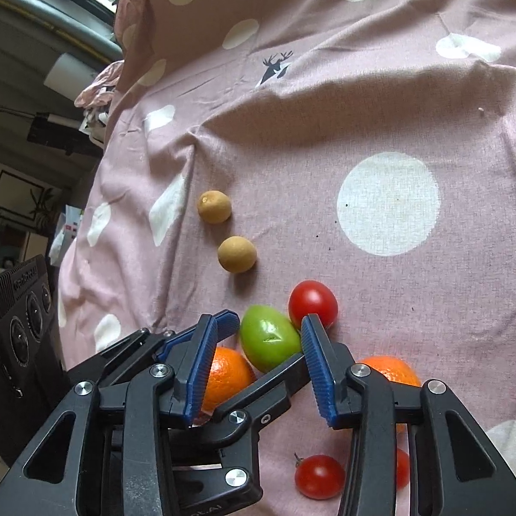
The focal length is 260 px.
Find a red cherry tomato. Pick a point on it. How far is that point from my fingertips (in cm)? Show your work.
Where the fingertips would meet: pixel (261, 326), depth ≈ 12.9 cm
Red cherry tomato: pixel (311, 296), depth ≈ 13.5 cm
Forward = object depth - fingertip depth = 13.5 - 12.9 = 0.6 cm
Right of the fingertips ≈ 2.6 cm
Down from the fingertips ≈ -1.4 cm
Total distance = √(forward² + right² + down²) = √(0.6² + 2.6² + (-1.4)²) = 3.0 cm
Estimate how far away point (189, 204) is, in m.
0.209
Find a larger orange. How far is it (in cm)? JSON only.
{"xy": [230, 375], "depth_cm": 13.7}
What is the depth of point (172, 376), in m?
0.074
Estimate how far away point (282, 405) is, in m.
0.098
